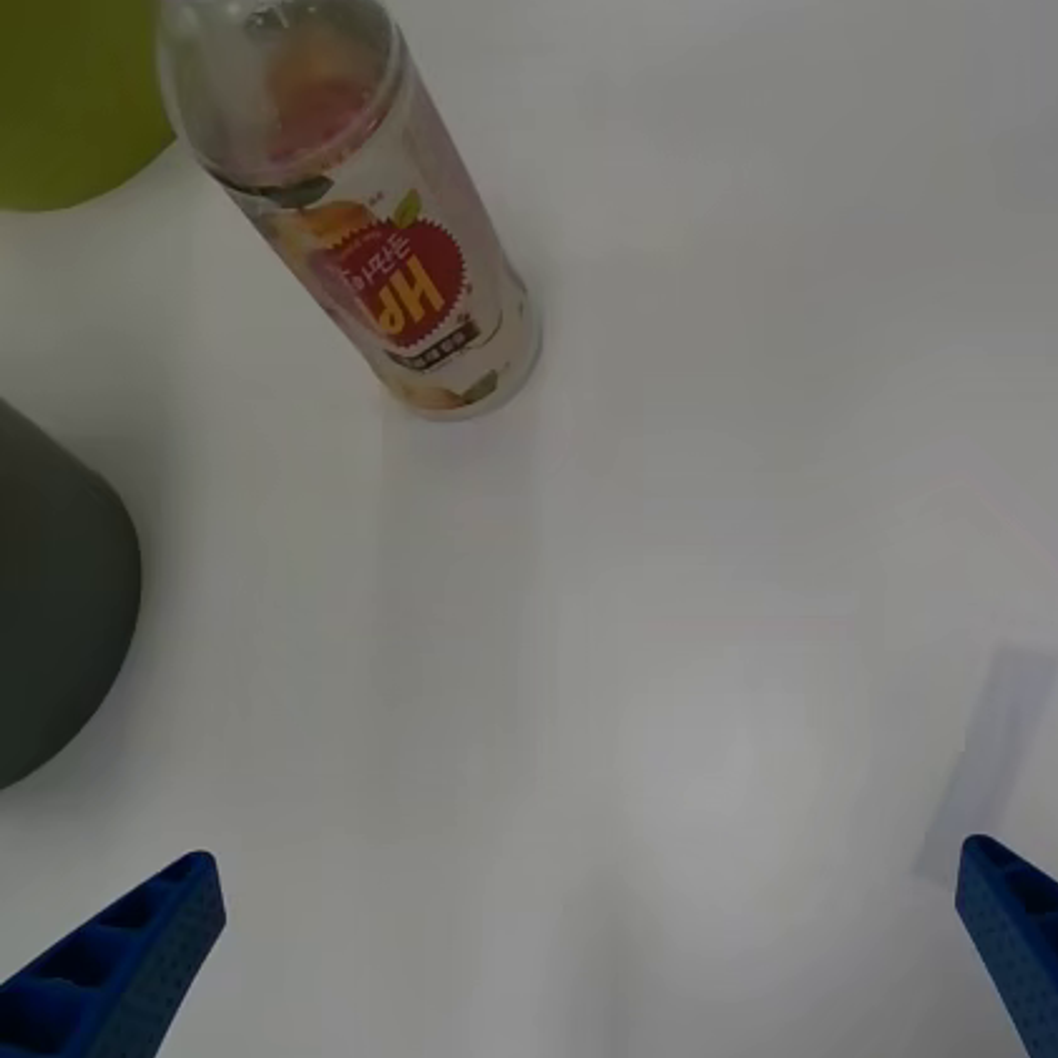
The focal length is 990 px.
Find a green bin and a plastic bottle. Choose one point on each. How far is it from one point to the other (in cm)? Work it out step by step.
Green bin: at (59, 28), depth ≈ 40.5 cm
Plastic bottle: at (335, 141), depth ≈ 26.3 cm
Gap in the image plane ≈ 19.0 cm
Depth gap = 40.5 − 26.3 = 14.2 cm
Total distance = √(gap in the image plane² + depth gap²) = √(19.0² + 14.2²) = 23.7 cm
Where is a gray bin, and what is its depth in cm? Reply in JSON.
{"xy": [54, 591], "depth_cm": 35.2}
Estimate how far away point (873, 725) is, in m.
0.33
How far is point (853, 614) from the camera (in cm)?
33.9
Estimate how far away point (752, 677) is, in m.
0.34
